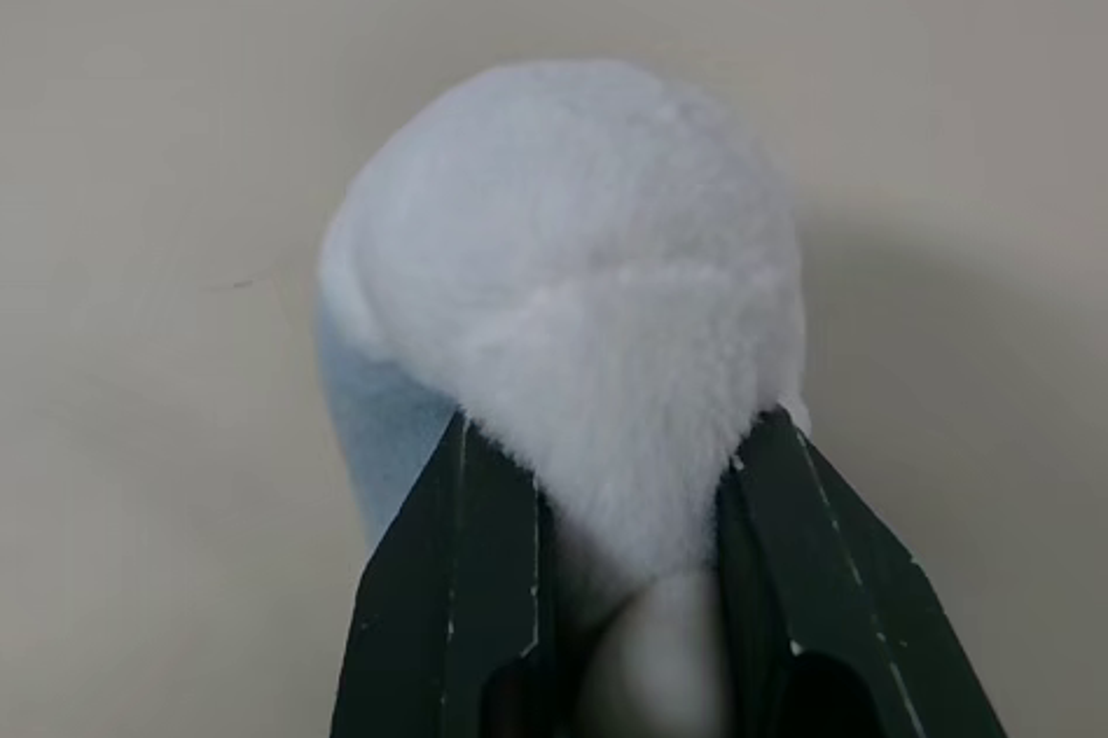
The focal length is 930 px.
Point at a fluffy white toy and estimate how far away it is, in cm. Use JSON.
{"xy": [566, 286], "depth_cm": 7.2}
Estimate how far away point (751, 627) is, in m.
0.064
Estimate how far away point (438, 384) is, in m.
0.078
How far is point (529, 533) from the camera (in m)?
0.065
